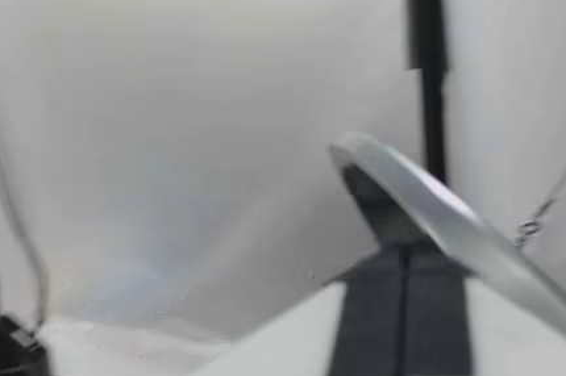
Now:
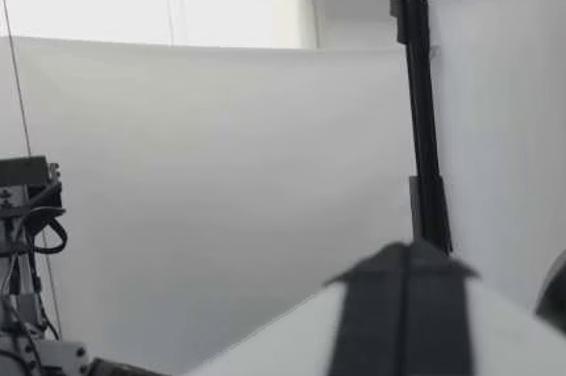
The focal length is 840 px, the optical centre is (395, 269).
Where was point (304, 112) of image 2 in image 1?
out of view
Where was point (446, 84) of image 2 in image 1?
out of view
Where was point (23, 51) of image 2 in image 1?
out of view
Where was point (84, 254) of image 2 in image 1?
[8, 74]
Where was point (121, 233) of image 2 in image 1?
[49, 48]
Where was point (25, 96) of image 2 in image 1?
out of view
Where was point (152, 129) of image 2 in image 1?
out of view
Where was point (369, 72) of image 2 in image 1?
out of view
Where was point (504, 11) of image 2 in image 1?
out of view
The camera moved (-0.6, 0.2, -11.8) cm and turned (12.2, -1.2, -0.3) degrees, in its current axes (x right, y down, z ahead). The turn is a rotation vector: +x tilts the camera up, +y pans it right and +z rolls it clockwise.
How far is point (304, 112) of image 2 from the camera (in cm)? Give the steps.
Match in image 1: out of view, so can't triangulate
Depth by eye ≈ 109.5 cm
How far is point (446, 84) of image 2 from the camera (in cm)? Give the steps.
Match in image 1: out of view, so can't triangulate
Depth by eye ≈ 88.5 cm
